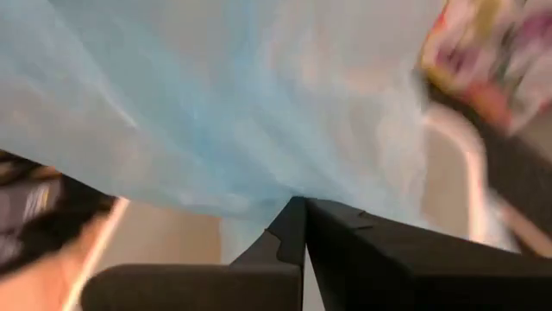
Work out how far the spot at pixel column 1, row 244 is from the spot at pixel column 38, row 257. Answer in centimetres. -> Estimated: 5.6 cm.
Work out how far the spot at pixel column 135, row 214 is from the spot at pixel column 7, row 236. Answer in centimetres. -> Estimated: 42.2 cm.
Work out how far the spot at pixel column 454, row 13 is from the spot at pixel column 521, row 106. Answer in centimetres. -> Estimated: 42.7 cm.
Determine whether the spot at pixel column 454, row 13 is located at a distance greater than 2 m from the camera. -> no
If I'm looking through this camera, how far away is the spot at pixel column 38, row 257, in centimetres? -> 42.3 cm or so.
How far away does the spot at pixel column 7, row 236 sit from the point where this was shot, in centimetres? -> It's about 42.0 cm away.
